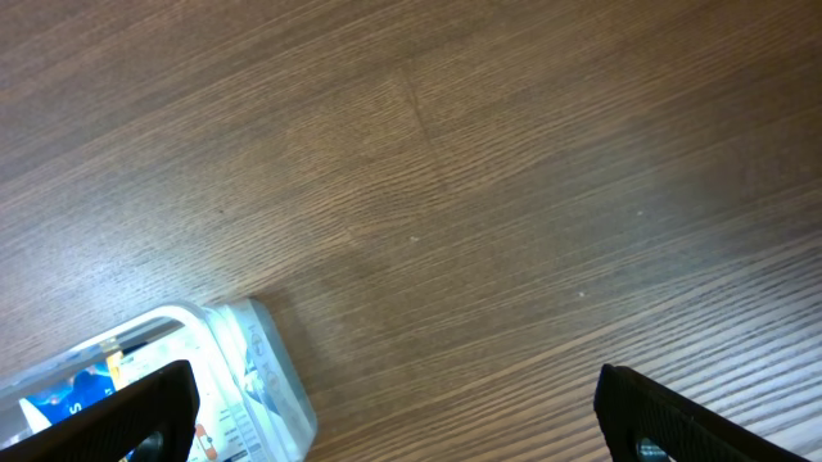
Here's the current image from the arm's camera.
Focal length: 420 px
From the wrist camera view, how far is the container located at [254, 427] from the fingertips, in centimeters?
about 19.8 cm

